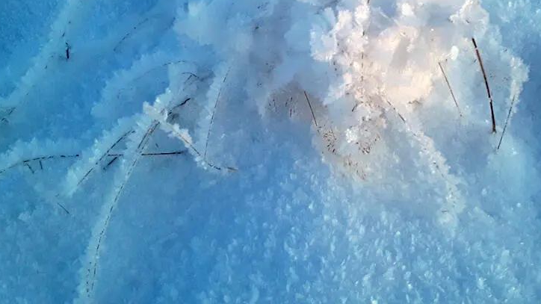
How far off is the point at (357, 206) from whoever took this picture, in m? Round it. ~0.51 meters
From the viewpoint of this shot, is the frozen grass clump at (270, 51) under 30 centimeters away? no
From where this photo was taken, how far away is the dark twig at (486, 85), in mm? ~520 millimeters
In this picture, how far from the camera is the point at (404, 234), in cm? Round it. ~50 centimeters
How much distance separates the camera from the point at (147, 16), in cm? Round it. ~58 centimeters
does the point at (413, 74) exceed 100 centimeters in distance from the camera no
